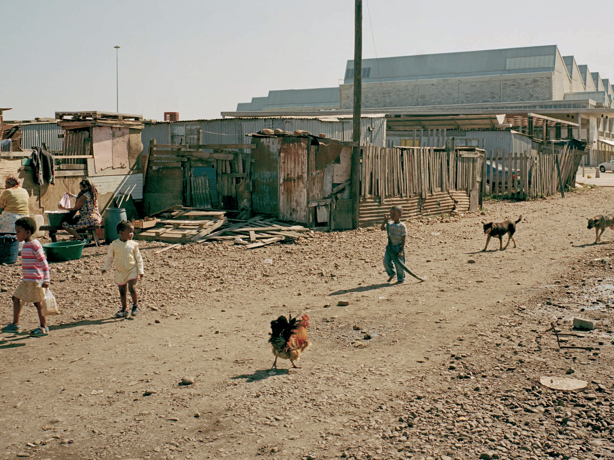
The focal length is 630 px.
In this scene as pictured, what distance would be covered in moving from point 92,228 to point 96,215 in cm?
28

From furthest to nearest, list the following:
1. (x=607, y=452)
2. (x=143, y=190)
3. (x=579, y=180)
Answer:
(x=579, y=180), (x=143, y=190), (x=607, y=452)

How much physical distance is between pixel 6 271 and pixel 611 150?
74.8 metres

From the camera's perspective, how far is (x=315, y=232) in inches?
587

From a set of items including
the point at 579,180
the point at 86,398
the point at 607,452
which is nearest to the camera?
the point at 607,452

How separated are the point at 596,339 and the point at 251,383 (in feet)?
11.7

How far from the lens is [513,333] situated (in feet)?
21.9

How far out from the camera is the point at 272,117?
24544mm

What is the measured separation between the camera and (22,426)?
4.49m

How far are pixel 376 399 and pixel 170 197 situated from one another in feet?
43.5

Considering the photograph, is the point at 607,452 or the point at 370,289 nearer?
the point at 607,452

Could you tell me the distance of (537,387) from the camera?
16.6 ft

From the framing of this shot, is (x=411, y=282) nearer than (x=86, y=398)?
No

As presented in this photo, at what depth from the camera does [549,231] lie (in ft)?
50.6

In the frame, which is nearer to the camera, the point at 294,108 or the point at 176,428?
the point at 176,428

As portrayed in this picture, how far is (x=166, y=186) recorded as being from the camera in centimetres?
1729

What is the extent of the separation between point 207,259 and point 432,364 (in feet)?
22.3

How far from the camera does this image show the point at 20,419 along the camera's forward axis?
15.1 feet

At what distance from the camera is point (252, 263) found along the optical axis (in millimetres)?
11488

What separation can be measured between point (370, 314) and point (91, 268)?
5.44 m

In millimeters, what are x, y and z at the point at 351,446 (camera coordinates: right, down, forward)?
(287, 1382, 4074)

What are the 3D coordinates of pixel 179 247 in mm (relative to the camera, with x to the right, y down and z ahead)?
(-2604, 354, 12980)

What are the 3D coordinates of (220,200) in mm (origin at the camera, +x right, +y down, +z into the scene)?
(-2229, -776, 16349)
